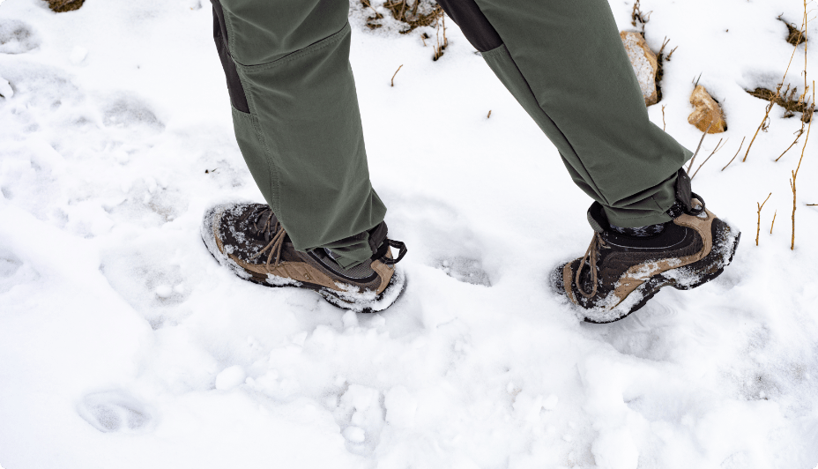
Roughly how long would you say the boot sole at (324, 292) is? 270 millimetres.
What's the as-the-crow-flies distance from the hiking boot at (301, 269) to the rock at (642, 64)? 694 millimetres.
